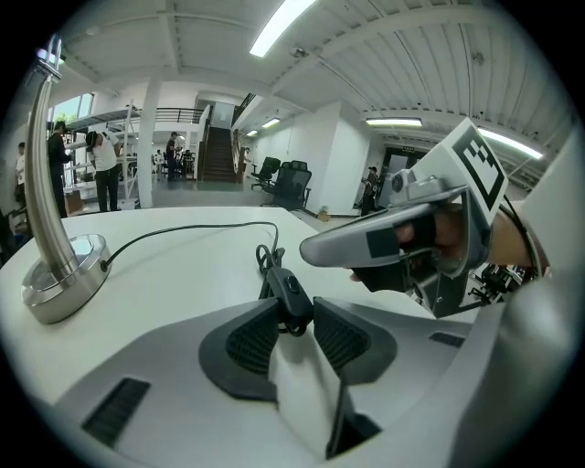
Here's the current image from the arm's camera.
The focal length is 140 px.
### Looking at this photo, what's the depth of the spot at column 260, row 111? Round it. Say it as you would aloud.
three hundred thirty-three centimetres

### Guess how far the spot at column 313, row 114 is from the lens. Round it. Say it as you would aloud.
two hundred ninety-five centimetres

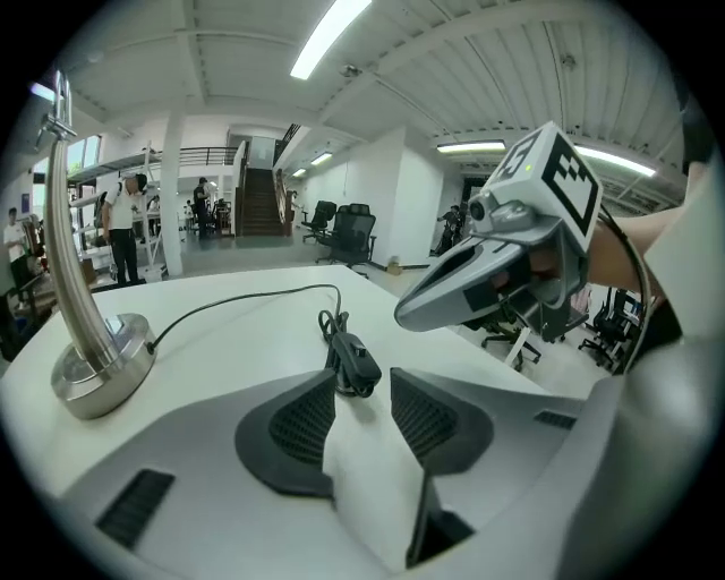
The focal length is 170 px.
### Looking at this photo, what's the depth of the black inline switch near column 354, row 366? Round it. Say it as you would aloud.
thirteen centimetres

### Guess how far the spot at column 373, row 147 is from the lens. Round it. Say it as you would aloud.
three hundred six centimetres

